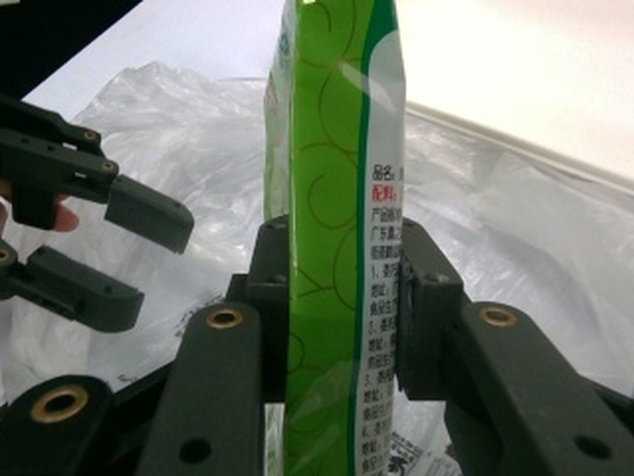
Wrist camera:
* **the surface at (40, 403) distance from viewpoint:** 5.7 centimetres.
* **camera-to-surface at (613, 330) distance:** 16.6 centimetres.
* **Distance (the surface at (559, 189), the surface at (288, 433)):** 18.0 centimetres.
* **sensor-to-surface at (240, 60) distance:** 34.0 centimetres.
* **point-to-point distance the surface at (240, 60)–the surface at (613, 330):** 30.3 centimetres.
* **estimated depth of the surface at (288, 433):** 7.8 centimetres.
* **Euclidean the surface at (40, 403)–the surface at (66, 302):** 10.5 centimetres.
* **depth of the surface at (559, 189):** 20.1 centimetres.
